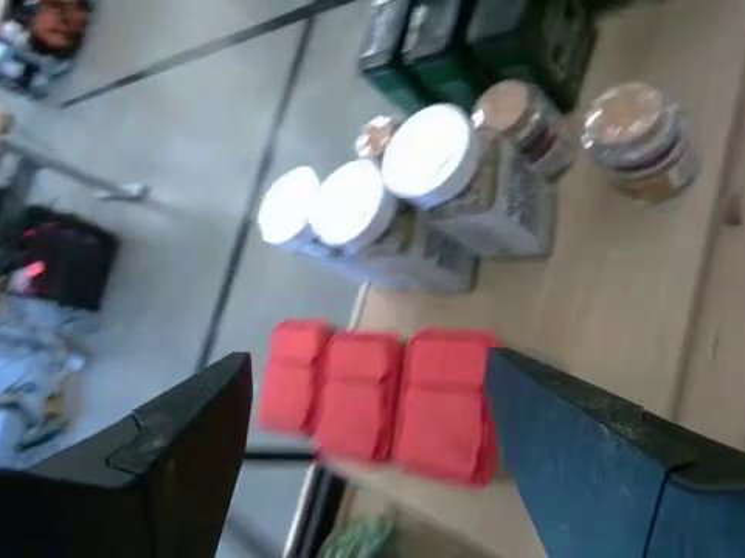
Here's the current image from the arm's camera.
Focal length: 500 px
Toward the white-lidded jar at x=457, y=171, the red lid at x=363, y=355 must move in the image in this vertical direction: up.
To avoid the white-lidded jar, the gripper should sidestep left.
